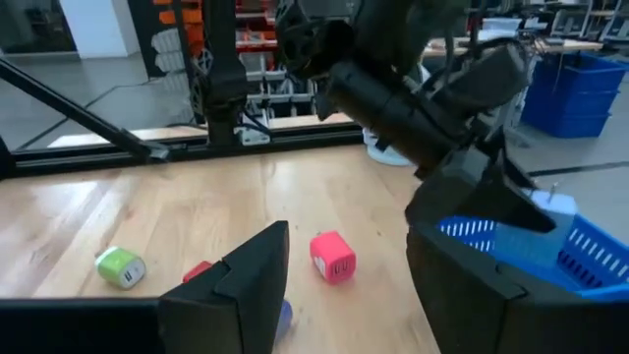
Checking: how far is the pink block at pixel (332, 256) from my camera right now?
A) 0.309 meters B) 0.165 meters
A)

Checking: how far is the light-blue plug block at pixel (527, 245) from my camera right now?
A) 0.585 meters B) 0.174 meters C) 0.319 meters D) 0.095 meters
C)

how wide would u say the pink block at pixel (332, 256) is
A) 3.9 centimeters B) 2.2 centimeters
A)

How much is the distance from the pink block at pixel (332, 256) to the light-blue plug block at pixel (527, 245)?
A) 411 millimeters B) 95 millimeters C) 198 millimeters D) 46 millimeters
C)

